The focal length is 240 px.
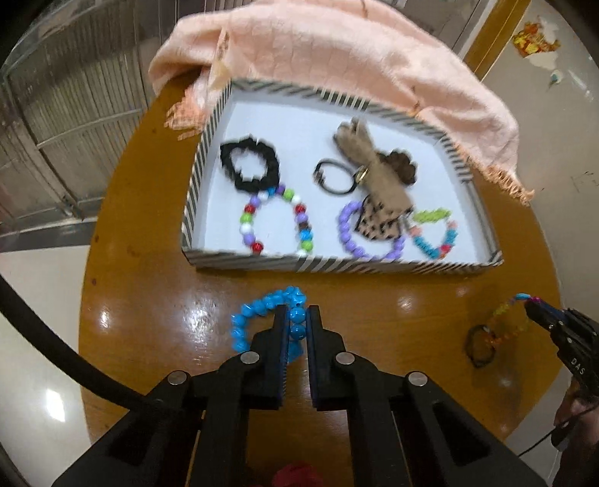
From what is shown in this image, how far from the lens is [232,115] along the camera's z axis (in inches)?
9.66

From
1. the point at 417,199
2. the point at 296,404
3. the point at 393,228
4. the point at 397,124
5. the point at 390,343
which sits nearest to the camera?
the point at 296,404

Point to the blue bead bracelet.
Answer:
(260, 313)

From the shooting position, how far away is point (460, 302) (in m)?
0.208

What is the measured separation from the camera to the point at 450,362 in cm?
17.6

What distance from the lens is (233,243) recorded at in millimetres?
182

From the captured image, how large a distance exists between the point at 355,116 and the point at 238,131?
6.42 inches

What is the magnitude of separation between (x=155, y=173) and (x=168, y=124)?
0.279 ft

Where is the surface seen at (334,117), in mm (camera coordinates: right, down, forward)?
(47, -170, 282)

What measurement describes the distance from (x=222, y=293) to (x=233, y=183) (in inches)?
3.97

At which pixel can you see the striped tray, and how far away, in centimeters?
[337,265], 16.7 centimeters

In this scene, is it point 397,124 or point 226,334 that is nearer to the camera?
point 226,334

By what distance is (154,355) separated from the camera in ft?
0.444

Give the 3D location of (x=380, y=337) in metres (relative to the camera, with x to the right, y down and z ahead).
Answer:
(0.068, 0.078, 0.176)

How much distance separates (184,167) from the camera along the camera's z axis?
0.210 metres

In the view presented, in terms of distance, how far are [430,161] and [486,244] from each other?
148 mm

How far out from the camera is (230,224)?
188 millimetres

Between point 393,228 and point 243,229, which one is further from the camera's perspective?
point 393,228

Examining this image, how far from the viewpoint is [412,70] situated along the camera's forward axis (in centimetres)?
30.2
